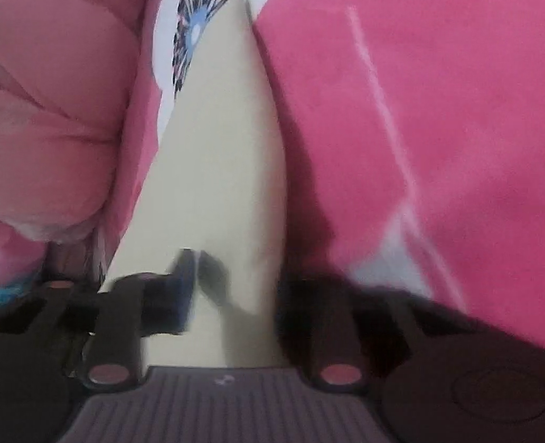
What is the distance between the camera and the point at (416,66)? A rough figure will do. 9 centimeters
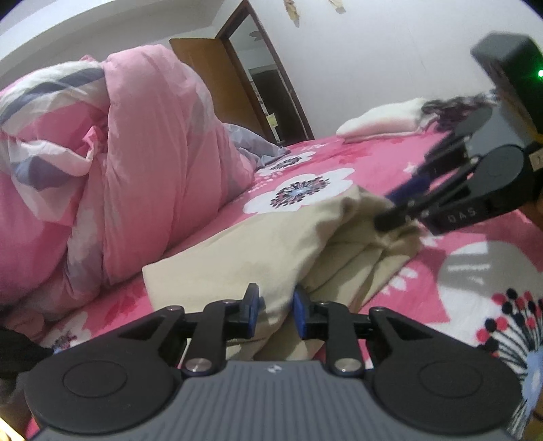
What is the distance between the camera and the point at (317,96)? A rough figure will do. 190 centimeters
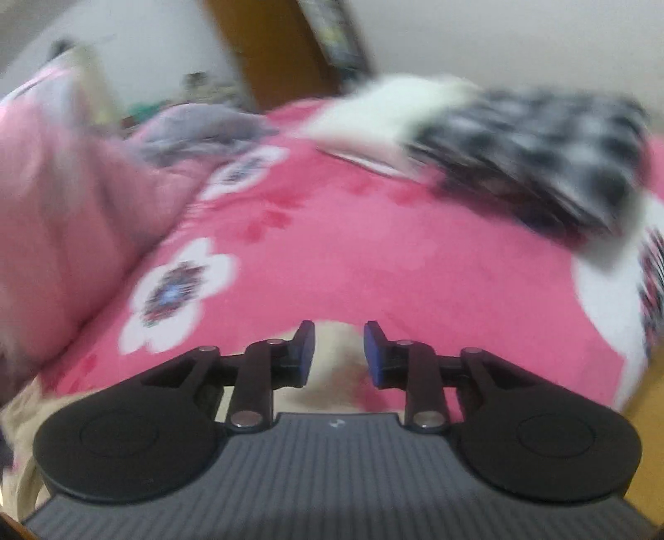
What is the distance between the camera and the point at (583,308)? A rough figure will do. 16 centimeters
